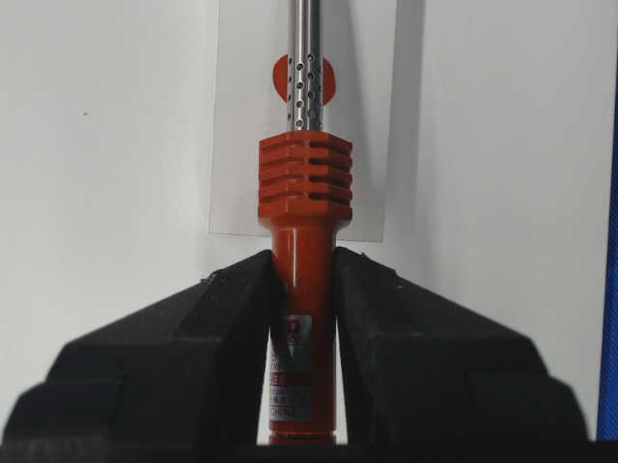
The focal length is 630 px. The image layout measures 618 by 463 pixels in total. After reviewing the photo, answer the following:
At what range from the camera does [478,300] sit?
22.0 centimetres

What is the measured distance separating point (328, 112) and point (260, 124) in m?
0.022

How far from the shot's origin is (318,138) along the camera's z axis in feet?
0.504

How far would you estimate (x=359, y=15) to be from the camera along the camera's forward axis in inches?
7.88

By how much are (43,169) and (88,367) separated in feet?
0.476

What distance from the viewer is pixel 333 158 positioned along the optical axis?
155mm

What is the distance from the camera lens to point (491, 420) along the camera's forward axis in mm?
71

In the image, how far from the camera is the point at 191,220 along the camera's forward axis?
0.209m

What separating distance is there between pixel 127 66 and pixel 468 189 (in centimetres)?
12.3

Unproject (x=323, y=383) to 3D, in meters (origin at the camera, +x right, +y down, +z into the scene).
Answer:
(0.004, 0.034, 0.147)

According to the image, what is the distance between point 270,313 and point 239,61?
0.087 m

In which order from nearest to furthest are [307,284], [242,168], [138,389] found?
[138,389] < [307,284] < [242,168]

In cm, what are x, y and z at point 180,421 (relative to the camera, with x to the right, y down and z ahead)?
(-1.4, 2.0, 6.8)

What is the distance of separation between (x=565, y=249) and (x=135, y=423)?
0.192 metres

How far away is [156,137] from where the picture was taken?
0.679 ft

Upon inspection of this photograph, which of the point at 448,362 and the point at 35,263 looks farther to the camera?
the point at 35,263

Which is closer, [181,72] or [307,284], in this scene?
[307,284]

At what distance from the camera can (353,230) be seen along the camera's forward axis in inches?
7.91

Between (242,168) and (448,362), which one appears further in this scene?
(242,168)

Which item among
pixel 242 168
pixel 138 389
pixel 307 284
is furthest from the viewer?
pixel 242 168

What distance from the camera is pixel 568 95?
0.732 feet

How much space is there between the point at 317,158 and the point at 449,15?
0.323 feet

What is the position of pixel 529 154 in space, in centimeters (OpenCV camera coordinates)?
(7.9, -3.0, 22.2)
